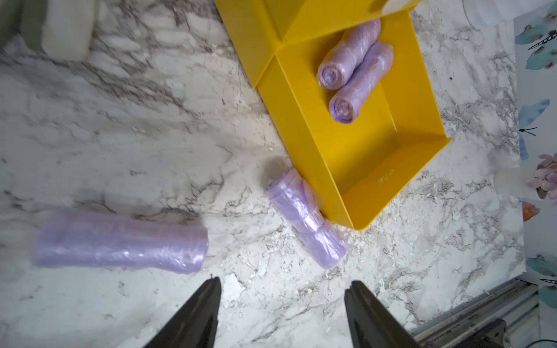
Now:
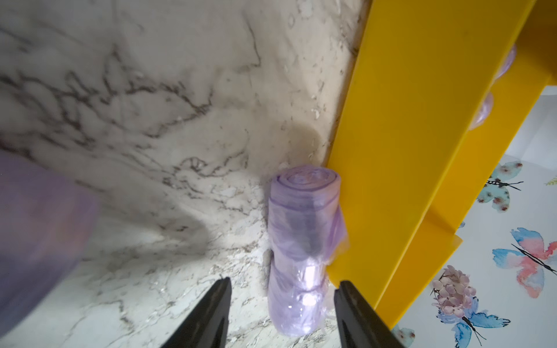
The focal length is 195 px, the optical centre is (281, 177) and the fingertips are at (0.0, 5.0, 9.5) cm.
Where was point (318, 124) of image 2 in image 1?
[275, 152]
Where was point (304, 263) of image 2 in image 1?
[302, 218]
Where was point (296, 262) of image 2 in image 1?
[298, 220]
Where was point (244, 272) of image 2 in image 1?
[287, 244]
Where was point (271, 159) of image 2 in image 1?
[261, 182]
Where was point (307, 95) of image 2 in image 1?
[260, 146]
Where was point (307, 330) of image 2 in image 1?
[336, 257]
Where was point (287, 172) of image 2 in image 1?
[271, 182]
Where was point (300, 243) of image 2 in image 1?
[292, 210]
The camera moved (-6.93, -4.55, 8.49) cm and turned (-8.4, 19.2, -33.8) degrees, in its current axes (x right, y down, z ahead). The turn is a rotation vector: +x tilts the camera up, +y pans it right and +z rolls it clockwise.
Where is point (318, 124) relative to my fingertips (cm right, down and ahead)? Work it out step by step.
Same point in image 1: (275, 152)
Lens distortion: small
Corrected for the turn = (275, 152) rotated by (8.4, -19.2, 33.8) degrees = (235, 102)
Parallax in x = 235 - 318 = -83 px
Pixels from centre = 235 - 281 = -46 px
Depth = (focal length · move right - pixels from centre · move ahead) / parallax = (195 · (-6.93) - (-46) · 8.49) / (-83) = (-1351.35 - (-390.54)) / (-83) = -960.81 / (-83) = 11.6 cm
Right of the camera ≈ 2.3 cm
Down from the camera ≈ -2.9 cm
From the fingertips = (right, down, depth) - fingertips = (2.3, -2.9, 11.6) - (0.0, 5.0, 9.5) = (2.3, -7.9, 2.1) cm
Between the fingers? no
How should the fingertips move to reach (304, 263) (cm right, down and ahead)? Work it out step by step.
Same point in image 1: (302, 218)
Lens distortion: small
Corrected for the turn = (302, 218) rotated by (8.4, -19.2, 33.8) degrees = (221, 177)
Parallax in y = 177 - 263 = -86 px
Pixels from centre = 177 - 177 = 0 px
Depth = (focal length · move down - pixels from centre · move ahead) / parallax = (195 · (-4.55) - 0 · 8.49) / (-86) = (-887.25 - 0) / (-86) = -887.25 / (-86) = 10.3 cm
Right of the camera ≈ 1.2 cm
Down from the camera ≈ 4.2 cm
From the fingertips = (right, down, depth) - fingertips = (1.2, 4.2, 10.3) - (0.0, 5.0, 9.5) = (1.2, -0.8, 0.8) cm
Between the fingers? maybe
